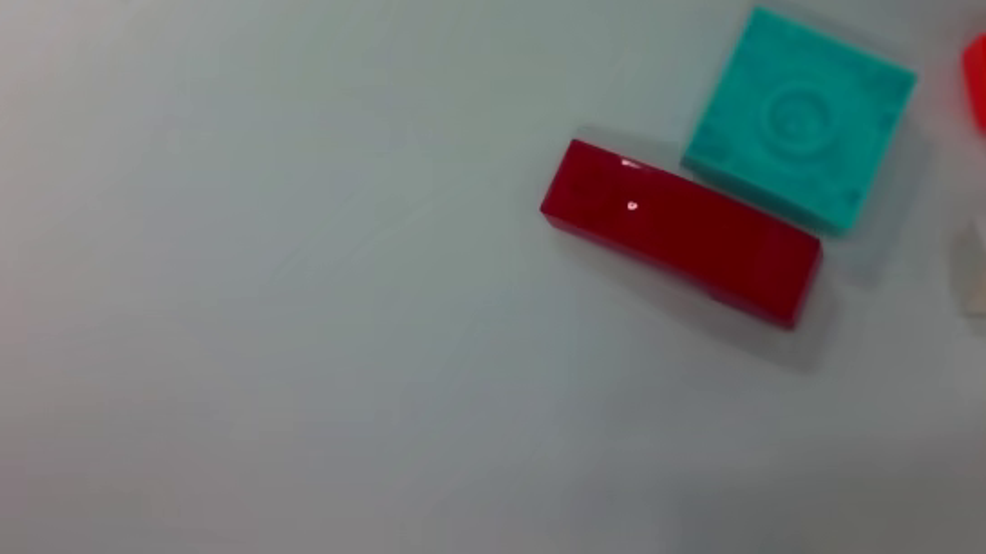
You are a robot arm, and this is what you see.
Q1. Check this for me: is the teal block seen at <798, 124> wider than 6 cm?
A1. no

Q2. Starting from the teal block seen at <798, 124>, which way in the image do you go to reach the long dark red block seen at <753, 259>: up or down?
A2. down

